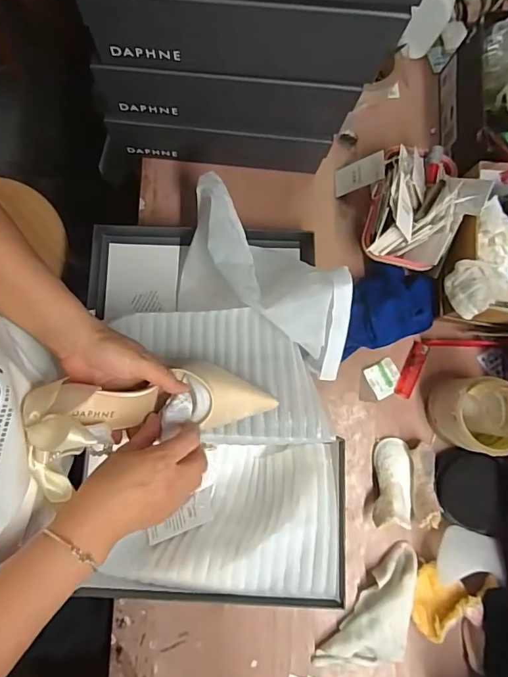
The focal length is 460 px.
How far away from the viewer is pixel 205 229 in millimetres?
582

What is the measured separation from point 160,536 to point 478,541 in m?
0.385

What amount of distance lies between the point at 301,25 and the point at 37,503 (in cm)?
50.0

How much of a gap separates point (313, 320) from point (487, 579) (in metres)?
0.371

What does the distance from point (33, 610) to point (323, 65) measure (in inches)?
21.54

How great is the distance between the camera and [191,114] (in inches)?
21.45

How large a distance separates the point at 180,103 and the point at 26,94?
103.6 centimetres

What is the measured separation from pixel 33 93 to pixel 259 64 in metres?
1.140

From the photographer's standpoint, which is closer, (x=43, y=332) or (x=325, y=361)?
(x=43, y=332)

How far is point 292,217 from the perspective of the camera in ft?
2.236

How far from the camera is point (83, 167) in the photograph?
4.277 feet

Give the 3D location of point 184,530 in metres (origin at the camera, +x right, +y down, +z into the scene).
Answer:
(-0.088, 0.223, 0.563)

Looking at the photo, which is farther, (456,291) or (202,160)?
(202,160)

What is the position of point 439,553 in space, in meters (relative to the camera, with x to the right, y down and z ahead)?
(0.217, 0.250, 0.602)

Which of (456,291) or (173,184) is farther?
(173,184)

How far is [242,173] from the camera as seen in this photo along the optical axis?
66.4 centimetres

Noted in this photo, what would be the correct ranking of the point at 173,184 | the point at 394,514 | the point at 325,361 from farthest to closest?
the point at 173,184 → the point at 394,514 → the point at 325,361

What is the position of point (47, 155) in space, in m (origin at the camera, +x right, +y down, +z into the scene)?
(-0.631, -0.562, 1.283)

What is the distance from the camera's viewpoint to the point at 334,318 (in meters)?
0.506

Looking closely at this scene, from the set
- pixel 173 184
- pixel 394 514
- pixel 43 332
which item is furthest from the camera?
pixel 173 184

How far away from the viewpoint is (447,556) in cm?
59.9

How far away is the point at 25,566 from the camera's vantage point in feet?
1.201

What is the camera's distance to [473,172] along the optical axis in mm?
594
